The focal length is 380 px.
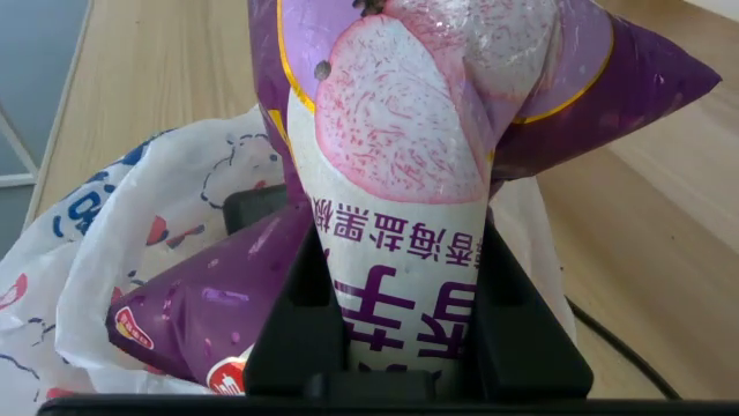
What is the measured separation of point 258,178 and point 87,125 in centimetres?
19.2

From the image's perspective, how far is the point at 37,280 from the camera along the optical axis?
0.158m

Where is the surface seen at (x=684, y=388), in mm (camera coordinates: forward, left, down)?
(227, -191, 110)

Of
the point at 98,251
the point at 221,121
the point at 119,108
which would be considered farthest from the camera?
the point at 119,108

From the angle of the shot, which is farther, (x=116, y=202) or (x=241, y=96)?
(x=241, y=96)

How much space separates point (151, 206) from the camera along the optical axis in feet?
0.582

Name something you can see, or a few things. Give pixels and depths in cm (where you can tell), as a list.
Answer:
- open shopping bag (104, 242): 15.6 cm
- purple snack bag (403, 162)

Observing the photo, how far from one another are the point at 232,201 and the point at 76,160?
167mm

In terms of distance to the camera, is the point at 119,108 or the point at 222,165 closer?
the point at 222,165

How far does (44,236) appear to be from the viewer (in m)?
0.170

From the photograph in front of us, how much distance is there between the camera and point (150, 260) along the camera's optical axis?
6.79 inches

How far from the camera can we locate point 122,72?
36.4cm

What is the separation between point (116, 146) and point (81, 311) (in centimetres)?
19.7

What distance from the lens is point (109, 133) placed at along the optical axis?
30.3 cm

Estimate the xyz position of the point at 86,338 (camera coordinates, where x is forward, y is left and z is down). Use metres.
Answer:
(0.139, 0.105, 0.048)

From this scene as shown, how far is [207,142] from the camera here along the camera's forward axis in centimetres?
20.5

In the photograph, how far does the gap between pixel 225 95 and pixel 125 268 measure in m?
0.246

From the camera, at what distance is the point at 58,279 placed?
0.531 ft
